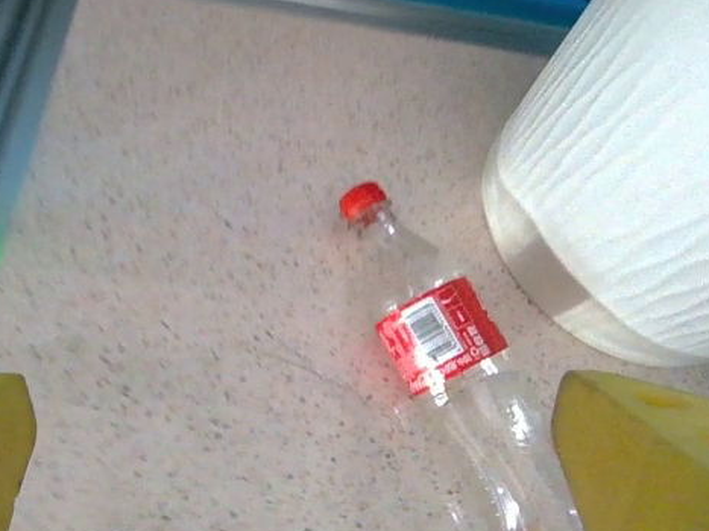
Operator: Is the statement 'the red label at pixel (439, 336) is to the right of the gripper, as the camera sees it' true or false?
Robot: True.
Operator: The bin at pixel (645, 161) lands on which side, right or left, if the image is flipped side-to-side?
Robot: Left.
